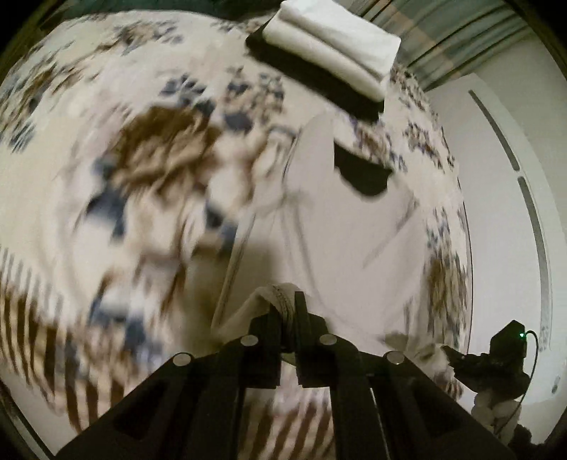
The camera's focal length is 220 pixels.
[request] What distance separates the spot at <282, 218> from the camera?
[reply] Approximately 292 mm.
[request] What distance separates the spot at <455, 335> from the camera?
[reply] Approximately 508 mm.
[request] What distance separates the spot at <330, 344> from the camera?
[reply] Approximately 76 mm.
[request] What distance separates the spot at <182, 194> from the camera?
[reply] Approximately 235 mm.
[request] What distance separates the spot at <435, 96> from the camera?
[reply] Approximately 1033 mm.
